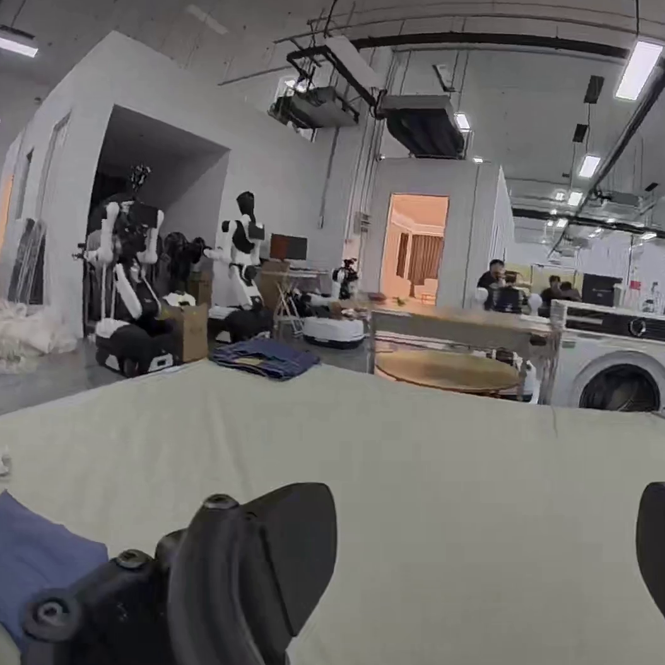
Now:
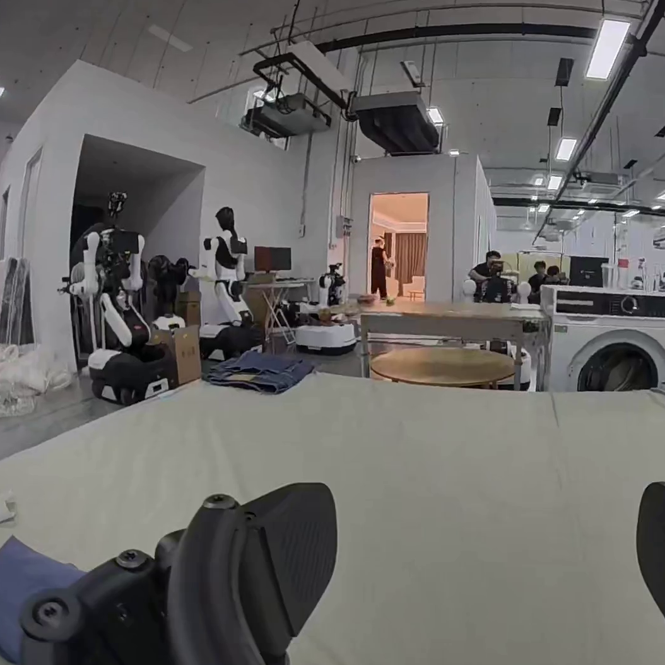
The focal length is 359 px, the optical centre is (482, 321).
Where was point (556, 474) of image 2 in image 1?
[553, 487]
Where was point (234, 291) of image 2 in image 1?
[247, 275]
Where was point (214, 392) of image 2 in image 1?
[219, 372]
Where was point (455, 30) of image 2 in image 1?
[489, 38]
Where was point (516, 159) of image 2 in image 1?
[538, 172]
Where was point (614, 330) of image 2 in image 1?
[620, 350]
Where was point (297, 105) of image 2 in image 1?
[327, 97]
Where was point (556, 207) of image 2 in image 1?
[574, 223]
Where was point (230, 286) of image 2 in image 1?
[244, 270]
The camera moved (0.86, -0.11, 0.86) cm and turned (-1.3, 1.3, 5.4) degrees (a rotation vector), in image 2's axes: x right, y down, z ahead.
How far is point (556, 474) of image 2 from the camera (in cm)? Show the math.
Same point in image 1: (553, 487)
Lens distortion: too large to triangulate
Depth ~ 53.0 cm
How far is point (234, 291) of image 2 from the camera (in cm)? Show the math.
Same point in image 1: (247, 275)
Lens distortion: too large to triangulate
Depth ~ 306.4 cm
